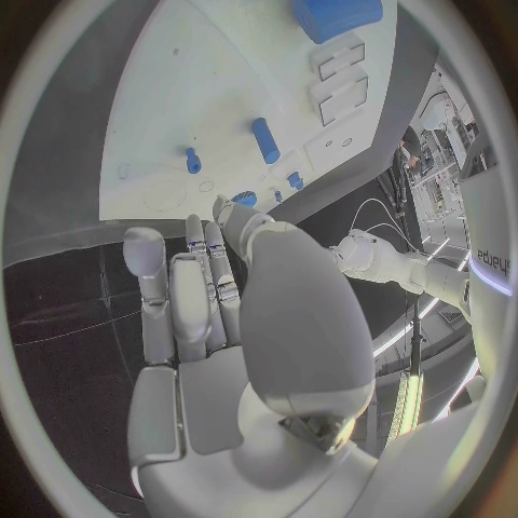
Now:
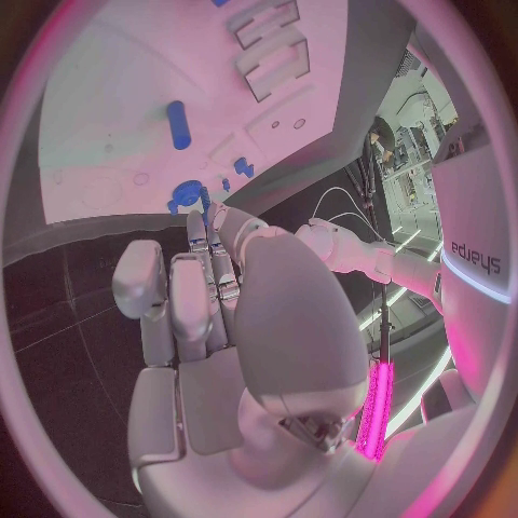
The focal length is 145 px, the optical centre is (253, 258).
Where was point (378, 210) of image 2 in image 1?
[409, 220]
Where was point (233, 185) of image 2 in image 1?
[284, 197]
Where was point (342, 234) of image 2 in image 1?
[380, 245]
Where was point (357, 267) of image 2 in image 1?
[393, 277]
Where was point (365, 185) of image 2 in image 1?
[396, 194]
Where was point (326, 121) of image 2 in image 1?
[367, 139]
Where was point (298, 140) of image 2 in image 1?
[342, 156]
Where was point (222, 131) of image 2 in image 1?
[286, 148]
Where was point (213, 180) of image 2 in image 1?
[266, 192]
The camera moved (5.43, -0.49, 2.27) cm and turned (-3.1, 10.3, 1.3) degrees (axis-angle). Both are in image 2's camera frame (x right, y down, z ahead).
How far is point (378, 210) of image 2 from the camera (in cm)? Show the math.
Same point in image 1: (409, 220)
Lens distortion: too large to triangulate
Estimated depth: about 104.2 cm
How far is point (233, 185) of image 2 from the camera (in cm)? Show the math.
Same point in image 1: (284, 197)
Lens distortion: too large to triangulate
Estimated depth: about 33.5 cm
